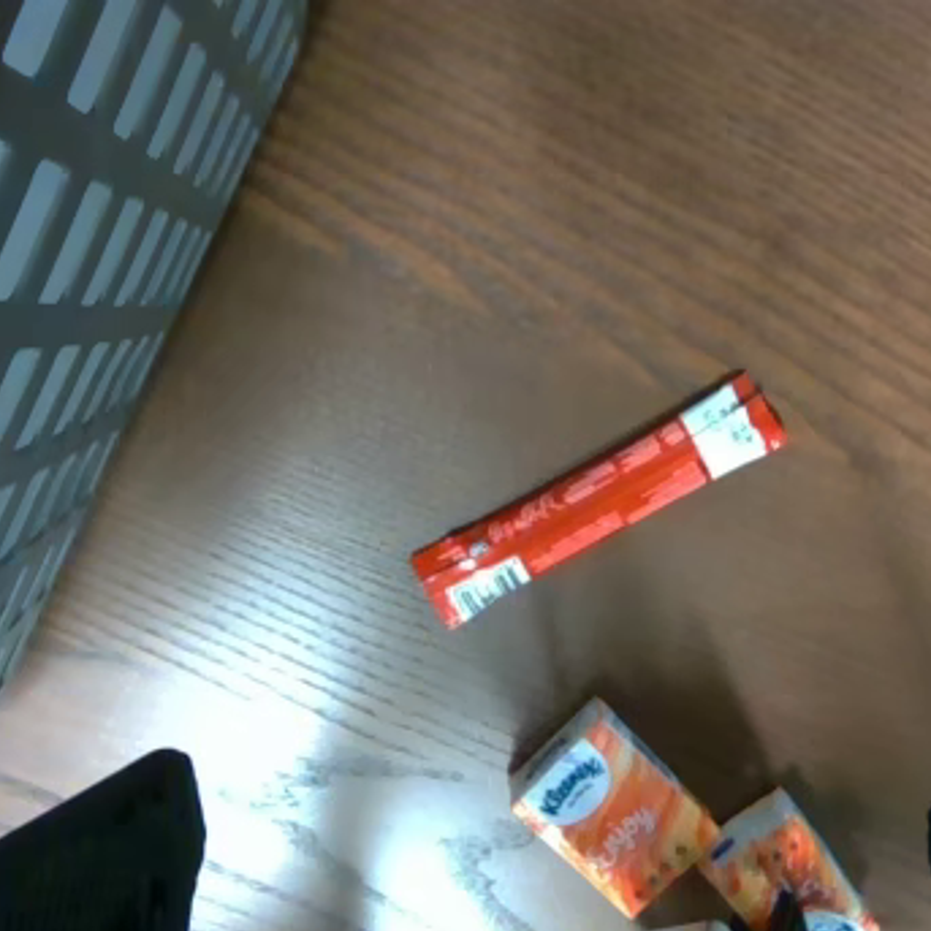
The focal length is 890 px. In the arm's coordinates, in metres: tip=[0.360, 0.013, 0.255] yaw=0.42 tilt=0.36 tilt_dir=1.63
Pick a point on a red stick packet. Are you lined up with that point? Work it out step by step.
Red stick packet: pixel (712, 435)
Where the gripper would land: (470, 491)
Error right in the picture ≈ 0.098 m
Error up in the picture ≈ 0.023 m
Picture right, in the arm's axes = (cos(yaw), sin(yaw)) = (cos(0.42), sin(0.42)) = (0.913, 0.408)
Picture up, in the arm's axes = (-sin(yaw), cos(yaw)) = (-0.408, 0.913)
Move = error right * picture right + error up * picture up = 0.098 * (0.913, 0.408) + 0.023 * (-0.408, 0.913) = (0.080, 0.061) m
Target = tip + move = (0.360, 0.013) + (0.080, 0.061) = (0.440, 0.074) m
Length of the move = sqrt(0.080^2 + 0.061^2) = 0.101 m
Lined up (within 0.02 m)? 0.101 >= 0.02, so no
